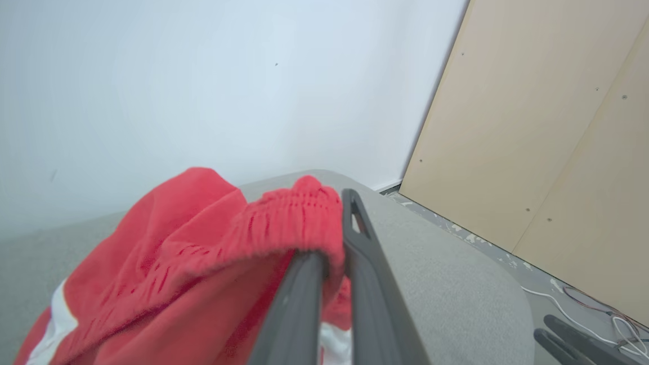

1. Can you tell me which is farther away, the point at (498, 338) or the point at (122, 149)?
The point at (122, 149) lies farther out.
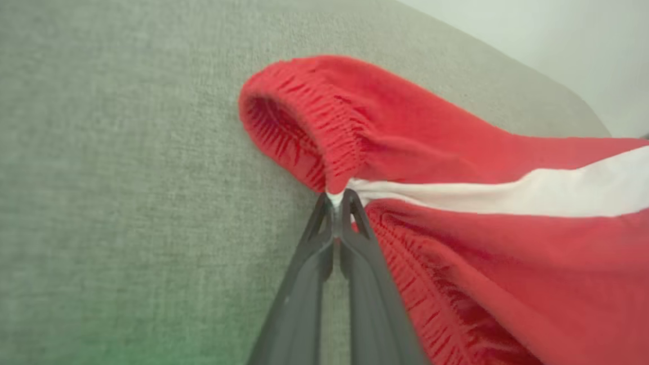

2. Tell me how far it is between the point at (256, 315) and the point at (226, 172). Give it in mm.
The distance is about 53mm.
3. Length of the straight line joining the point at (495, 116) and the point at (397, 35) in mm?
Looks like 114mm.
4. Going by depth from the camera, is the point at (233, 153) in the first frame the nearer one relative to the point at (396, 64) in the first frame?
Yep.
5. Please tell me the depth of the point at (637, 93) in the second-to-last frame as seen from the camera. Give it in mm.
I'd say 732mm.
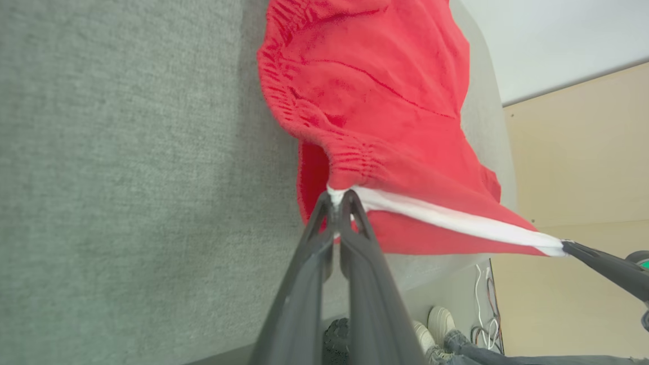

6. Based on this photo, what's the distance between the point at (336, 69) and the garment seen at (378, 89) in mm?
Just about 38mm.
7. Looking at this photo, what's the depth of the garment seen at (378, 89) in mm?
198mm or so.
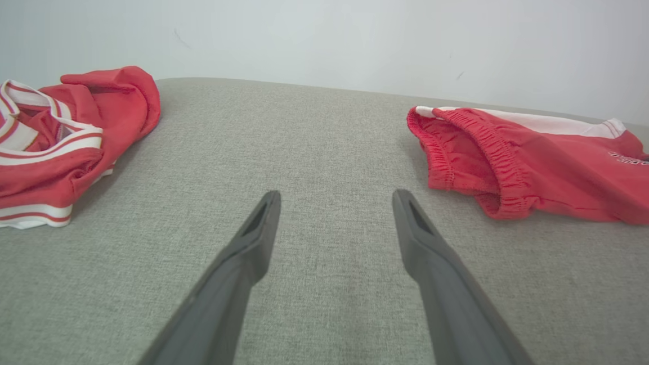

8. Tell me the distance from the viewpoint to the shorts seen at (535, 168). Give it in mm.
197mm, roughly.
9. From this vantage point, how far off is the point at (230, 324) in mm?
I'd say 68mm.
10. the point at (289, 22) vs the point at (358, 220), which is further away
The more distant is the point at (289, 22).
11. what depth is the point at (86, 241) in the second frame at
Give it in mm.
Depth: 80mm.
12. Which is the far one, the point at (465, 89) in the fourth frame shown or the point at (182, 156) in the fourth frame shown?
I think the point at (465, 89) in the fourth frame shown.
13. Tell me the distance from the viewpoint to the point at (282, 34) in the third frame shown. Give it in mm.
169mm or so.
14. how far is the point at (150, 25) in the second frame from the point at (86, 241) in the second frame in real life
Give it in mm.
I get 98mm.
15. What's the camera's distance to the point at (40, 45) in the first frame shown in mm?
Estimated at 346mm.
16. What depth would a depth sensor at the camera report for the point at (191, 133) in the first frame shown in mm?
It's 543mm away.
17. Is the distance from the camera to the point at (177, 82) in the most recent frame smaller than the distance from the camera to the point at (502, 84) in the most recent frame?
Yep.
